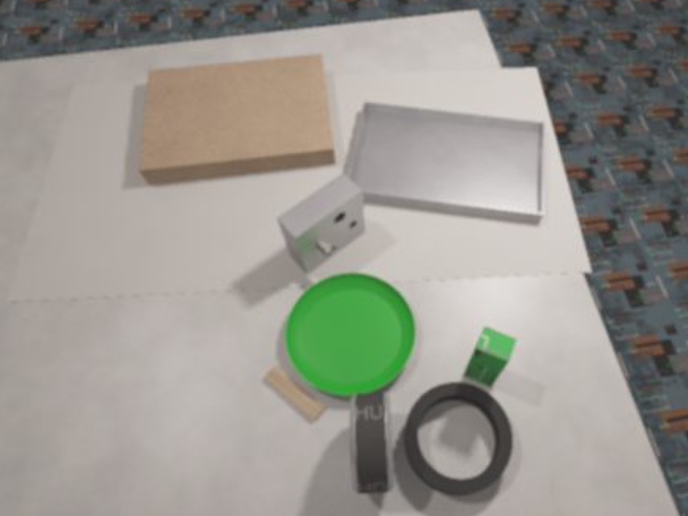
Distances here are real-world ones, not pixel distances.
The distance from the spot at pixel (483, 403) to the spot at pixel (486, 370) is 0.034 m.
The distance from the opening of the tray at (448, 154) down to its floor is 0.015 m.
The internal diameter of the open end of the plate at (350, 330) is 0.134 m.
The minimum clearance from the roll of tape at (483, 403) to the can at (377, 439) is 0.012 m.
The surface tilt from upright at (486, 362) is 1°.
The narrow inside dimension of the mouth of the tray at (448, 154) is 0.141 m.
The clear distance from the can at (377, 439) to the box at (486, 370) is 0.083 m.
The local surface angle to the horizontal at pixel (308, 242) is 90°.
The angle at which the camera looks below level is 60°.
